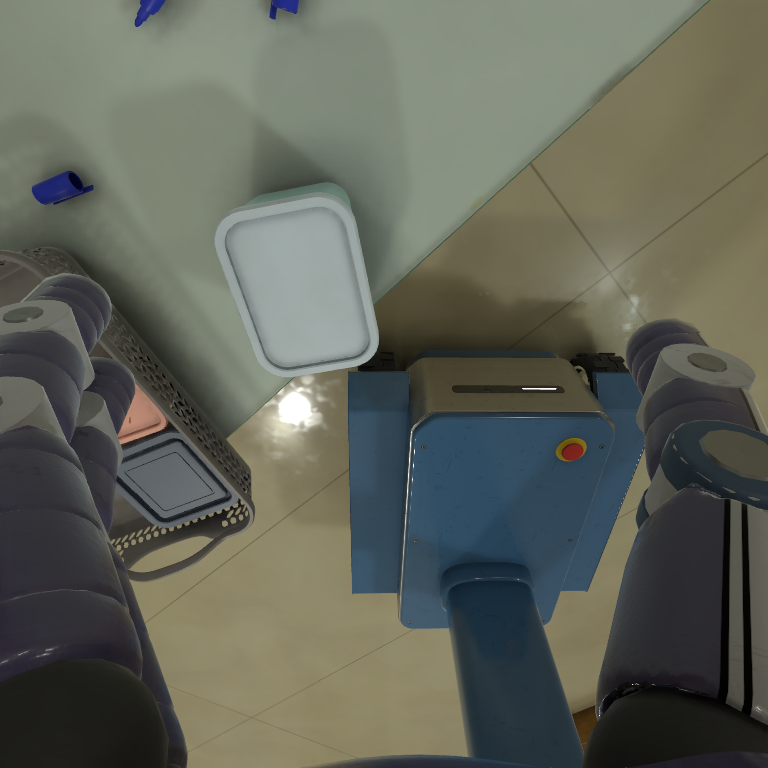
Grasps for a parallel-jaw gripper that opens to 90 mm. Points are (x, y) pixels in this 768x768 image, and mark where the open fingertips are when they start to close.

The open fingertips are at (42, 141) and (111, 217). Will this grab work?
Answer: Yes

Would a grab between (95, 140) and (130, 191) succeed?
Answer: No

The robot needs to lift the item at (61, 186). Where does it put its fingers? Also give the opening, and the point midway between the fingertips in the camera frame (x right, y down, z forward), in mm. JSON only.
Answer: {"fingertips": [[50, 159], [84, 210]], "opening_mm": 41, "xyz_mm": [-253, -159, 387]}

